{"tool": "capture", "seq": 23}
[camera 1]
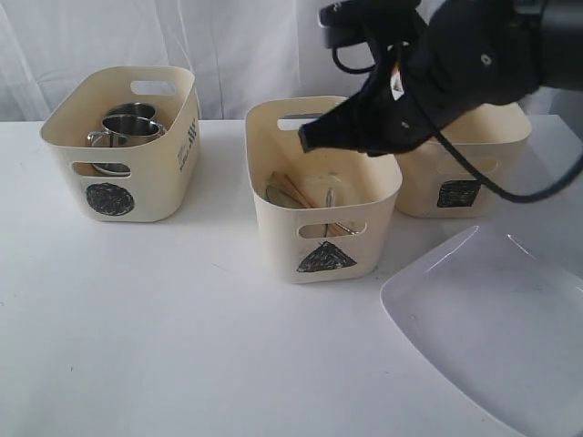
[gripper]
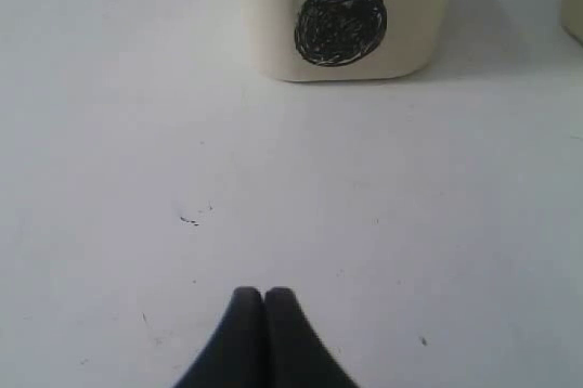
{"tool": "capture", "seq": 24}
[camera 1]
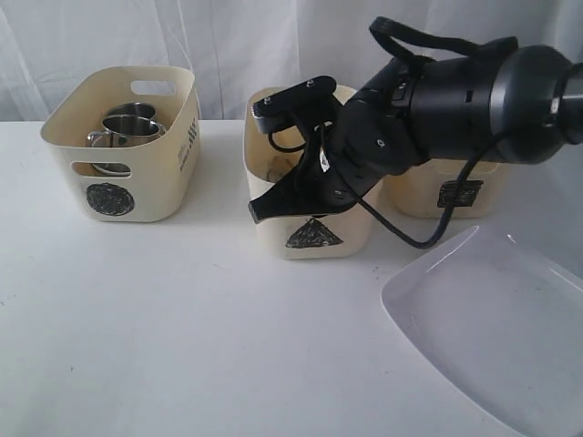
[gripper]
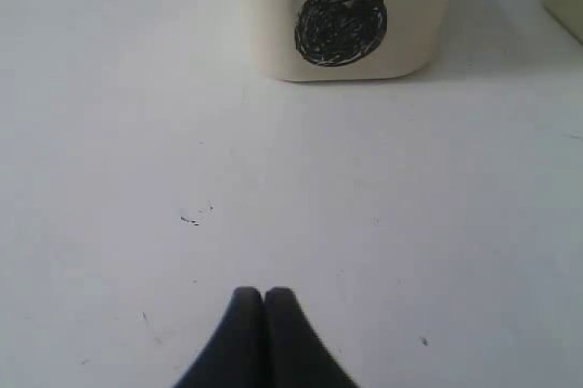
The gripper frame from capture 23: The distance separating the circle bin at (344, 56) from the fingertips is 11.6 inches.
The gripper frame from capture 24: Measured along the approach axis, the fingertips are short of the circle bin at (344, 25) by 10.9 inches.
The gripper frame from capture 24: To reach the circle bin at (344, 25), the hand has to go right.
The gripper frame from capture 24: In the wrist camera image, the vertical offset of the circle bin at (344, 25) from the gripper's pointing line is 1.8 inches up.
